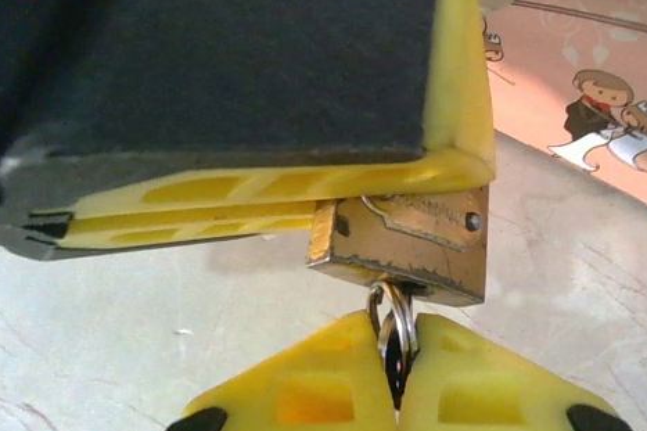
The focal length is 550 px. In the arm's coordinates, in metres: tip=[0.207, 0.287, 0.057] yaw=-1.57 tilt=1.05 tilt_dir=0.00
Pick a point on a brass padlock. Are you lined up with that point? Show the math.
Brass padlock: at (423, 241)
Where the gripper would land if lowered vertically: (395, 348)
Error right in the image ≈ 0.004 m
Error up in the image ≈ 0.010 m
Image right, in the arm's axes = (cos(yaw), sin(yaw)) = (cos(-1.57), sin(-1.57)) = (0.001, -1.000)
Image up, in the arm's axes = (-sin(yaw), cos(yaw)) = (1.000, 0.001)
Move = error right · image right + error up · image up = 0.004 · (0.001, -1.000) + 0.010 · (1.000, 0.001) = (0.010, -0.004) m
New position = tip + move = (0.207, 0.287) + (0.010, -0.004) = (0.217, 0.283) m
Length of the move = √(0.010² + (-0.004)²) = 0.011 m
Lined up (within 0.02 m)? 0.011 < 0.02, so yes
